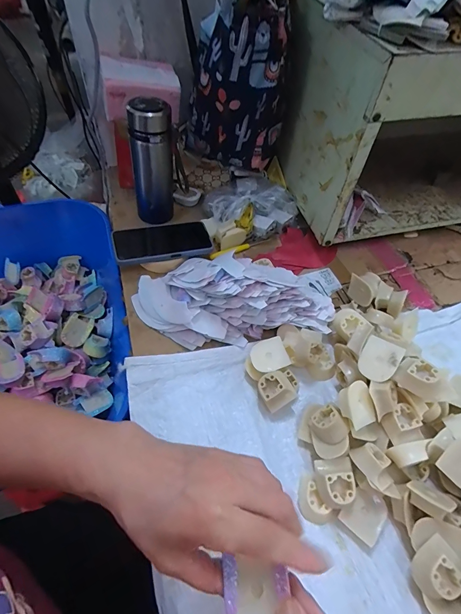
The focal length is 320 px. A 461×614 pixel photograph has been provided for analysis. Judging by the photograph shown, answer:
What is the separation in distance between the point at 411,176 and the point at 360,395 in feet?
2.255

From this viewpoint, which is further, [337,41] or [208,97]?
[208,97]

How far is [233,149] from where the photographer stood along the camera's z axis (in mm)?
566

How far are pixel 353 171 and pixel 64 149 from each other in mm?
1267

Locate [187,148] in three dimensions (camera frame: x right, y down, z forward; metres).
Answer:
(-0.082, -0.307, 0.620)

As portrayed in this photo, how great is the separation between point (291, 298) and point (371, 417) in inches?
7.14

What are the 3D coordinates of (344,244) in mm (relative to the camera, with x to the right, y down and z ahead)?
(219, -119, 615)

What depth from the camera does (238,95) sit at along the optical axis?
18.95 inches

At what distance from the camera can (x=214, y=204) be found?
0.597 metres

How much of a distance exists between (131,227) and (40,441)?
15.75 inches

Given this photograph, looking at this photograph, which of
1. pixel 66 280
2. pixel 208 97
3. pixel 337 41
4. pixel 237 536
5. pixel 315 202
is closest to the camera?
pixel 237 536

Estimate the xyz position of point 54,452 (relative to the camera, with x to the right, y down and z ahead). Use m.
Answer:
(-0.130, 0.108, 0.237)

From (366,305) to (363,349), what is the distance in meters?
0.121

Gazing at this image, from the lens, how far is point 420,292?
56.2 cm

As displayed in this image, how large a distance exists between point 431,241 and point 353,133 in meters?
0.331

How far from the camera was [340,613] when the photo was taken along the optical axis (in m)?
0.318

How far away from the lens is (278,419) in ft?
1.405

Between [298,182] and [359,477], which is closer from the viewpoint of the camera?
[359,477]

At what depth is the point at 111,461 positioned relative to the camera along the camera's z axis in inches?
9.21

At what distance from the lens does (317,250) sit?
592 millimetres

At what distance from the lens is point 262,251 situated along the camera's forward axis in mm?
622

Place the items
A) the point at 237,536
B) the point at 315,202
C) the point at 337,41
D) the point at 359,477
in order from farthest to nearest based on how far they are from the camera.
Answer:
the point at 315,202 > the point at 337,41 > the point at 359,477 > the point at 237,536

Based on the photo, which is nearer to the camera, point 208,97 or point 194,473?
point 194,473
